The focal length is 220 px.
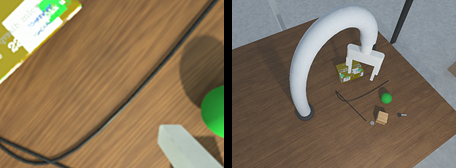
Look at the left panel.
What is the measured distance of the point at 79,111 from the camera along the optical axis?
0.259 metres

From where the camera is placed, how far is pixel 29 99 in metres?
0.247

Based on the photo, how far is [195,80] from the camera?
0.882 feet

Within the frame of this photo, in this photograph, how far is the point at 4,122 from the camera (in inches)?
9.82

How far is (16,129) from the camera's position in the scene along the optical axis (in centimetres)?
25.4

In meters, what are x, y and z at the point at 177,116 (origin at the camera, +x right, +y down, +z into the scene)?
(0.076, 0.039, 0.279)

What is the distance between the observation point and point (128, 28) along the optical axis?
24.2 centimetres

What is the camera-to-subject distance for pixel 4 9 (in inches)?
6.58

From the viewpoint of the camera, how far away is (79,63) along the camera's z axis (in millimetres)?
244

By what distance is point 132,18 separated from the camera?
0.787 feet
